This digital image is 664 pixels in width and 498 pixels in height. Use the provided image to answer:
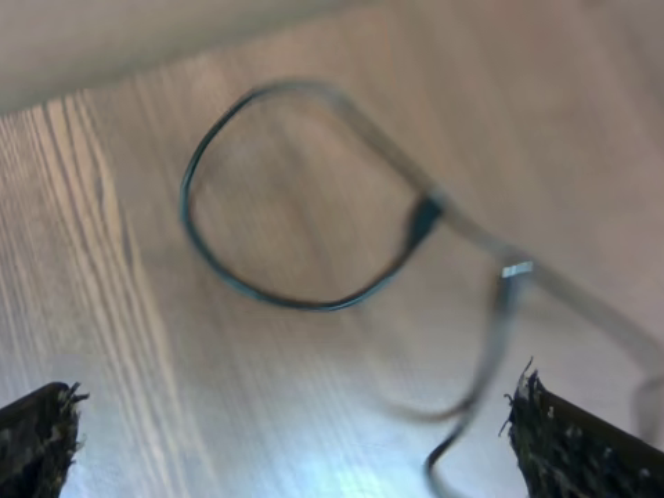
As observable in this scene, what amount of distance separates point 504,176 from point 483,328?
0.352 feet

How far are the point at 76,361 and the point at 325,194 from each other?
7.46 inches

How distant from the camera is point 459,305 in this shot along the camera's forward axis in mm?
301

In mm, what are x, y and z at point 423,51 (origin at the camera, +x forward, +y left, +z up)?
(335, -67, 145)

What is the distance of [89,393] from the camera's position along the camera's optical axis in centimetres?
26.0

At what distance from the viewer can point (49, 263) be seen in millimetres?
271

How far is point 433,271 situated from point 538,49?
0.631 ft

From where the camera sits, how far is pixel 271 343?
28.0cm

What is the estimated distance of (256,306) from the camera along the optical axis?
0.930 feet

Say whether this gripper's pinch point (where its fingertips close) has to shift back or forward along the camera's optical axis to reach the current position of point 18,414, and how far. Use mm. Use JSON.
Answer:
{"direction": "back", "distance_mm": 21}

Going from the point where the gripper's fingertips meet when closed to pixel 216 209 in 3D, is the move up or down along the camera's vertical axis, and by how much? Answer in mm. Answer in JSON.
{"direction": "up", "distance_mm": 60}

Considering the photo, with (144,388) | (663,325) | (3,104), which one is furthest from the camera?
(663,325)

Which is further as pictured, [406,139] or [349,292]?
[406,139]

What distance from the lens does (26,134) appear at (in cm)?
28.5

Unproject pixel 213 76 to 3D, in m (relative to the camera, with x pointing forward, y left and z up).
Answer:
(0.310, 0.084, 0.121)

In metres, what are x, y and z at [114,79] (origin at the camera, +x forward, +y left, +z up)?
(0.300, 0.152, 0.118)

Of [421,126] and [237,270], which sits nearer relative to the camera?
[237,270]

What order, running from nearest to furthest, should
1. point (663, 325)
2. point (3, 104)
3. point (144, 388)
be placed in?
point (144, 388)
point (3, 104)
point (663, 325)

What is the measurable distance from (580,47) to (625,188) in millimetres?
113

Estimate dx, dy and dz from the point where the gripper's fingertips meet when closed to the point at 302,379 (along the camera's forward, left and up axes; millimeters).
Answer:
(184, 11, -47)

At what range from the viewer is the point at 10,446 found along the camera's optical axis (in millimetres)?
71

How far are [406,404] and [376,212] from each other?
0.410 feet

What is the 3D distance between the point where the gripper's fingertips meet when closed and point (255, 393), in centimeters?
19.1

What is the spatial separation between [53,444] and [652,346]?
353 mm

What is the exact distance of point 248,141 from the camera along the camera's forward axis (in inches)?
11.97

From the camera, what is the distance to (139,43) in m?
0.306
